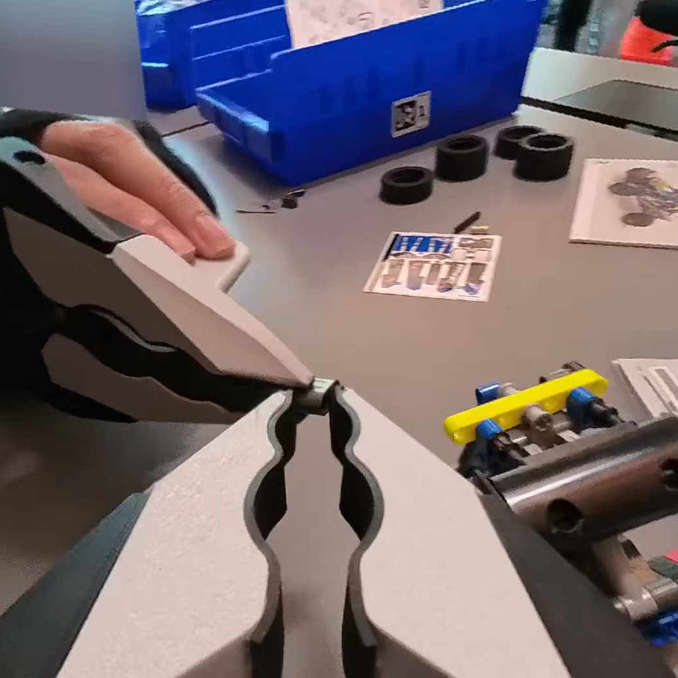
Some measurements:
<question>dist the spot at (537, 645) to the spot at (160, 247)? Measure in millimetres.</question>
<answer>137 mm</answer>
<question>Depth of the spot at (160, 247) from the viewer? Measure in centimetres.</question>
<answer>15.5 cm</answer>
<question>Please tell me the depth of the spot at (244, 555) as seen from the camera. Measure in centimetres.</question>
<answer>7.5 cm</answer>
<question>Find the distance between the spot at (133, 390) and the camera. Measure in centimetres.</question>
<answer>16.9 cm</answer>
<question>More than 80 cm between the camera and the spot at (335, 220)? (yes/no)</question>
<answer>No</answer>
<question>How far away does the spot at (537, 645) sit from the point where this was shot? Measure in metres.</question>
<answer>0.063 m</answer>
